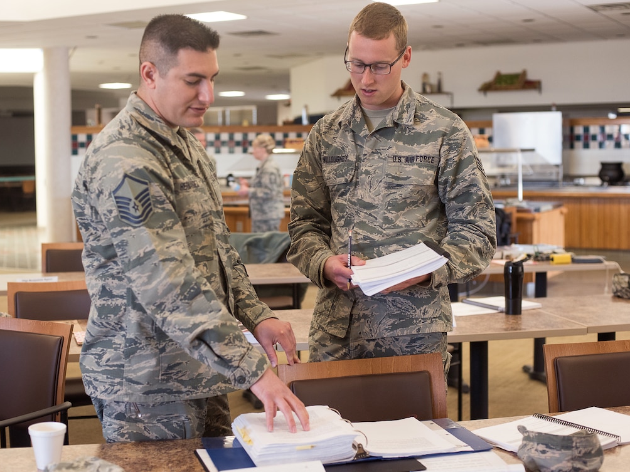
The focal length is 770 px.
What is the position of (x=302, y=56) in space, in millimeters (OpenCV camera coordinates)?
(-236, -3300, 14179)

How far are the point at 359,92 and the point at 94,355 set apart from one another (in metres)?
1.03

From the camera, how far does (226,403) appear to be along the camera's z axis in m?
1.95

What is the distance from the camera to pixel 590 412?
2011 millimetres

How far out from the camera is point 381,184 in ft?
7.22

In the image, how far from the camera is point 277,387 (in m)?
1.55

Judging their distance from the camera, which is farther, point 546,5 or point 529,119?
point 529,119

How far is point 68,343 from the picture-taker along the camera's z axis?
2.56 meters

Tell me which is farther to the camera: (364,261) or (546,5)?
(546,5)

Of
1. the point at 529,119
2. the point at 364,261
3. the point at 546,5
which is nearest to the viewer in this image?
the point at 364,261

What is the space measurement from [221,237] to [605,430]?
3.36 feet

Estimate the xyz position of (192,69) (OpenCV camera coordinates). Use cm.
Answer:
(-26, -35, 164)

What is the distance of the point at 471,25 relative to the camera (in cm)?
1072

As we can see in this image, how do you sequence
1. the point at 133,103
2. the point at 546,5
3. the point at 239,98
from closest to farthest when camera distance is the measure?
the point at 133,103
the point at 546,5
the point at 239,98

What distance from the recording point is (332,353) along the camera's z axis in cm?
227

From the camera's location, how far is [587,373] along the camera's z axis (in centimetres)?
219

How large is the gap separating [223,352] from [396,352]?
0.80 meters

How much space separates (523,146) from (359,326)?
36.6 feet

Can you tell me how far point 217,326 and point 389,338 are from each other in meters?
0.79

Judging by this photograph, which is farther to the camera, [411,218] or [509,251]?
[509,251]

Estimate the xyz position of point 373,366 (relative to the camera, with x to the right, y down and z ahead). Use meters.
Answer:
(0.16, 0.35, 2.07)

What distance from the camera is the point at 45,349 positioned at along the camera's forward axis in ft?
8.47

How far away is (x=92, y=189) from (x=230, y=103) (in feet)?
81.1
